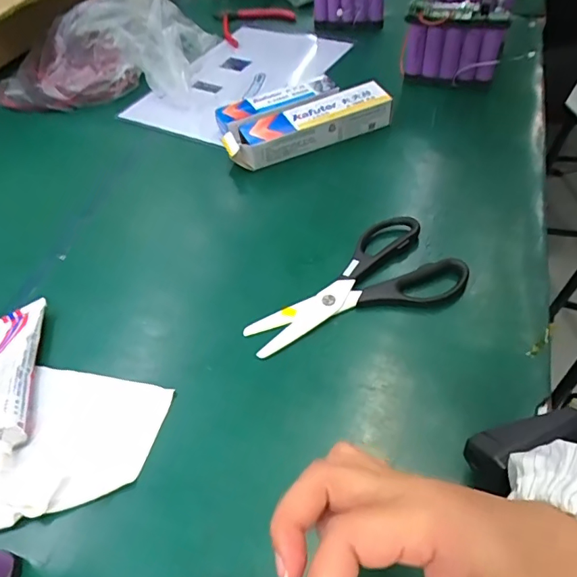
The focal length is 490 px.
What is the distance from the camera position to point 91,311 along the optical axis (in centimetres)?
44.2

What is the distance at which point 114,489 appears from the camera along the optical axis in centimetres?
33.3

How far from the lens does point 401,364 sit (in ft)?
1.216

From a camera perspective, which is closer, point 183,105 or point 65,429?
point 65,429

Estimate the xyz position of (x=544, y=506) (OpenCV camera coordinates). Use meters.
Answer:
(0.115, 0.098, 0.220)

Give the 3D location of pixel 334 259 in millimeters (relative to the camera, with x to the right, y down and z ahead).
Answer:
(42, -26, 447)

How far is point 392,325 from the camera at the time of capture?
15.42 inches

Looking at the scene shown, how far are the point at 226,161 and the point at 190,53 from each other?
0.303 metres

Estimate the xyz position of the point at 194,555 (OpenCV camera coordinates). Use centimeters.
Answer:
(-5.7, 16.2, 29.8)

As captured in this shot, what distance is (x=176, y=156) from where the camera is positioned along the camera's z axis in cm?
59.8

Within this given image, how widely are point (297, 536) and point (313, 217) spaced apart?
0.341 meters

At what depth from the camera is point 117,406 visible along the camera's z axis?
37.6 cm

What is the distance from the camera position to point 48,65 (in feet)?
2.279

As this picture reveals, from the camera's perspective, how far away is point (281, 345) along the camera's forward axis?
1.291 feet

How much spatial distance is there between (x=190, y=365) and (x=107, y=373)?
0.228ft

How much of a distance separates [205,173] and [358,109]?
0.189 metres

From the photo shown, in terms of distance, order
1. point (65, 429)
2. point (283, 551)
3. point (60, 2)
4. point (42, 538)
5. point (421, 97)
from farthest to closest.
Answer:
point (60, 2)
point (421, 97)
point (65, 429)
point (42, 538)
point (283, 551)

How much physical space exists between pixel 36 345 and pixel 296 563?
0.309 metres

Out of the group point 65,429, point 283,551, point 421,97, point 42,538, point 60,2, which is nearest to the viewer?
point 283,551

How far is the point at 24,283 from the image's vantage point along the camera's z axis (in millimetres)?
475

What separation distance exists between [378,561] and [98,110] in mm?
674

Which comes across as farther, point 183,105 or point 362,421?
point 183,105

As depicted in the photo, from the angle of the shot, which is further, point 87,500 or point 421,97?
point 421,97
